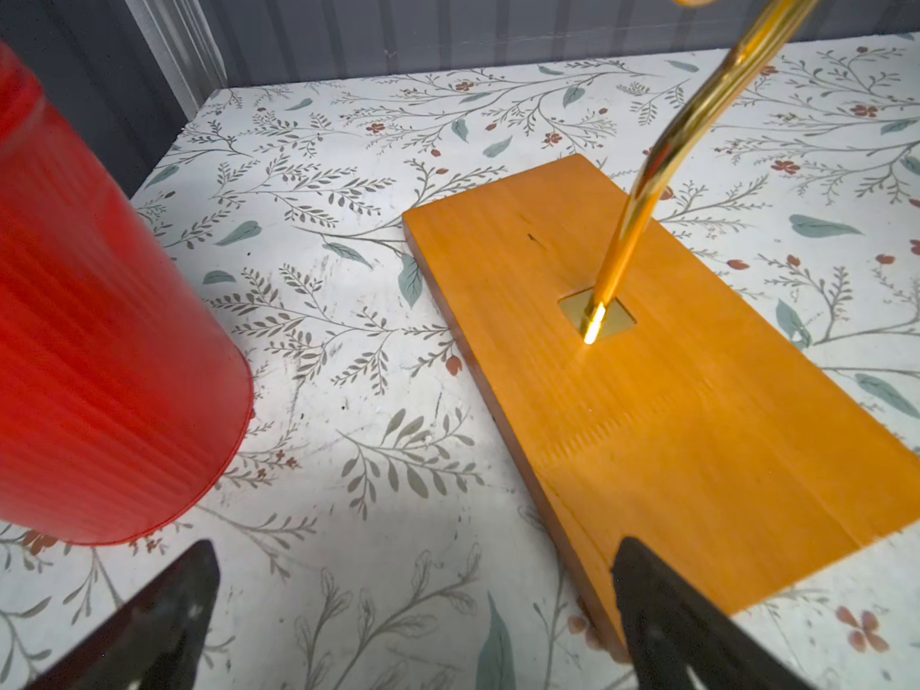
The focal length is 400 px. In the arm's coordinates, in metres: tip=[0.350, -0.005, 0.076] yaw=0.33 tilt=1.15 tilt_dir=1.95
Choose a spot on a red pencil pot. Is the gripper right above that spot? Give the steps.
Red pencil pot: at (48, 380)
Spot straight below the gripper: (433, 605)
Gap right in the image ≈ -0.095 m
Gap up in the image ≈ 0.040 m
Image right, in the arm's axes = (cos(yaw), sin(yaw)) = (cos(0.33), sin(0.33)) = (0.946, 0.324)
Image up, in the arm's axes = (-sin(yaw), cos(yaw)) = (-0.324, 0.946)
Move = gap right * image right + gap up * image up = -0.095 * (0.946, 0.324) + 0.040 * (-0.324, 0.946) = (-0.103, 0.007) m
Goal = tip + move = (0.350, -0.005) + (-0.103, 0.007) = (0.247, 0.002) m
Distance to move = sqrt((-0.103)^2 + 0.007^2) = 0.103 m
Lined up (within 0.02 m)? 0.103 >= 0.02, so no
